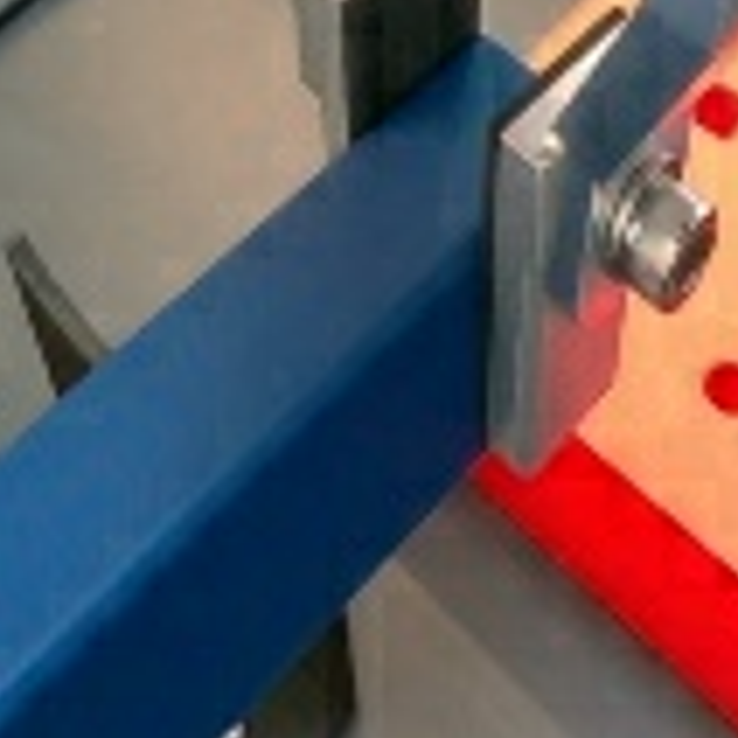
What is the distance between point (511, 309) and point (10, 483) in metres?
0.063

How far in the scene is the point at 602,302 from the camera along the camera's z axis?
14.2cm

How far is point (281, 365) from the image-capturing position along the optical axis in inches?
5.29

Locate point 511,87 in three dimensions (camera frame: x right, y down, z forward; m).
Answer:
(0.020, -0.030, 0.158)

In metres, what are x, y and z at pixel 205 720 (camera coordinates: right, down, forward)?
(-0.020, 0.033, 0.134)

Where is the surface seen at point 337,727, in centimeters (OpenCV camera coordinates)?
(-0.9, 7.8, 30.9)

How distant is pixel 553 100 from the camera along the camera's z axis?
0.129 m

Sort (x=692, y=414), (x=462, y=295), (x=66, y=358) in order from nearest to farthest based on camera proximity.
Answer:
(x=462, y=295)
(x=692, y=414)
(x=66, y=358)

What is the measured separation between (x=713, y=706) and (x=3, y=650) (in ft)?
0.794

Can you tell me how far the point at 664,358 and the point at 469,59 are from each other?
16.4 cm

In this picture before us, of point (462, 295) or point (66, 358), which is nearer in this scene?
point (462, 295)

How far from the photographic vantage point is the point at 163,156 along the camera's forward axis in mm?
442

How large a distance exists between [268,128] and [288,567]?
0.324 m

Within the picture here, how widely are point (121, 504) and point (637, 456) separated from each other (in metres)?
0.195

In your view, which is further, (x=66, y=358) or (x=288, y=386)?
(x=66, y=358)

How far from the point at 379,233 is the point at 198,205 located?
11.44 inches

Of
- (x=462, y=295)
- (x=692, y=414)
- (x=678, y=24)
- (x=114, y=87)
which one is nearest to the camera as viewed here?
(x=678, y=24)

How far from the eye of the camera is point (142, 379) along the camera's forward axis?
0.135 metres

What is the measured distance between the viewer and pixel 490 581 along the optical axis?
0.334 meters

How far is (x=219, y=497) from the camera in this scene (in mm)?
125

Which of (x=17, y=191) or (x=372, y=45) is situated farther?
(x=17, y=191)

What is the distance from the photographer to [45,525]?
12.3 centimetres

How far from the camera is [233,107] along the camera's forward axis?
1.490 feet
